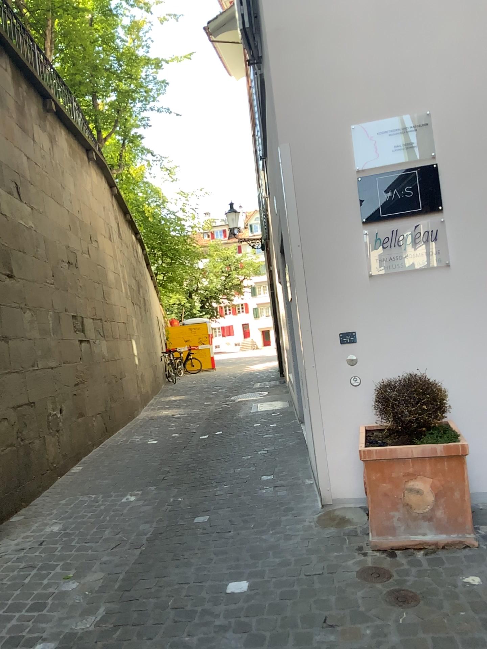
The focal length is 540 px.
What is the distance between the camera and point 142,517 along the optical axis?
12.8ft

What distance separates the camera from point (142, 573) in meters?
3.01

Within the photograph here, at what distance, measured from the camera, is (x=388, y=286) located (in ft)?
11.6

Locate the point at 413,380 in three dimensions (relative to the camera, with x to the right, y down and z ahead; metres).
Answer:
(0.96, 0.33, 3.04)

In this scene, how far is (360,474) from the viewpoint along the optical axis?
11.5ft

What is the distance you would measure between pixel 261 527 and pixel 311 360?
1135mm

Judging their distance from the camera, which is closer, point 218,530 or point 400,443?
point 400,443

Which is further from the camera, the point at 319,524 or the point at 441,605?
the point at 319,524

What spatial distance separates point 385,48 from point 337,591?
3.28m

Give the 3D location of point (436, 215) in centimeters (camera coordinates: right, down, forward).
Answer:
(123, -69, 345)

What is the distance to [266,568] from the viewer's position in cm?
286

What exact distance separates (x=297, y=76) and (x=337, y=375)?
2059 mm

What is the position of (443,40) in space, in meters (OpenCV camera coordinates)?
(1.29, -1.82, 3.46)

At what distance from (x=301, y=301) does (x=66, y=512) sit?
2.50 metres

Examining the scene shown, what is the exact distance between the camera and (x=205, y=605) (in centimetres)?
257

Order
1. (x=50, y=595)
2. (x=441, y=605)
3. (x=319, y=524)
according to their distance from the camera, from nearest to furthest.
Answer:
(x=441, y=605) < (x=50, y=595) < (x=319, y=524)

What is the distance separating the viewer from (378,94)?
3555 millimetres

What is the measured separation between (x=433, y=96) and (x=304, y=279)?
143 centimetres

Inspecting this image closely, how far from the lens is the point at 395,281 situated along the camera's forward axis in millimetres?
3523

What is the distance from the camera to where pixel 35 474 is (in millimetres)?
4773

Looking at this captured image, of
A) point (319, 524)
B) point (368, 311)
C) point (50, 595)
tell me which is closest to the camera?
point (50, 595)

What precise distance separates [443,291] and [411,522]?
4.73ft
